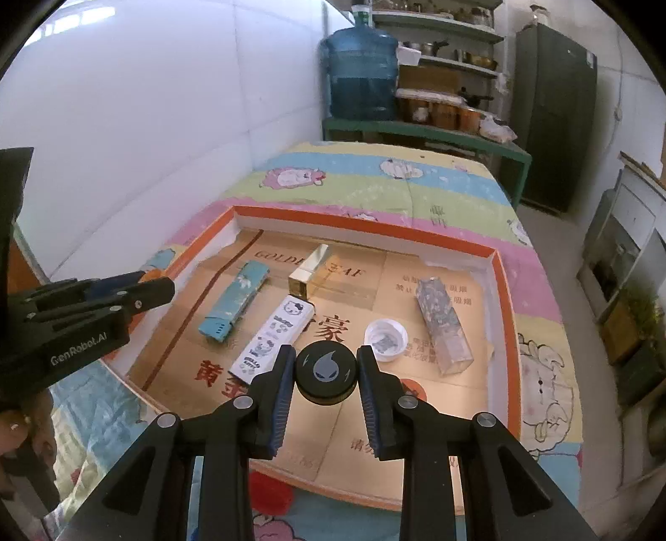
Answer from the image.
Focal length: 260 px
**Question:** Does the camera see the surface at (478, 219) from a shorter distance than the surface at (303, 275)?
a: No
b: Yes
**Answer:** a

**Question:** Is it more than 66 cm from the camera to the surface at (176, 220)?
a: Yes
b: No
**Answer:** b

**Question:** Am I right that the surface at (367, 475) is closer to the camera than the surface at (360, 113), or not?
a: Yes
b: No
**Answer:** a

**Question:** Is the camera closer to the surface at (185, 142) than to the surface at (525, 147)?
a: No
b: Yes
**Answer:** b

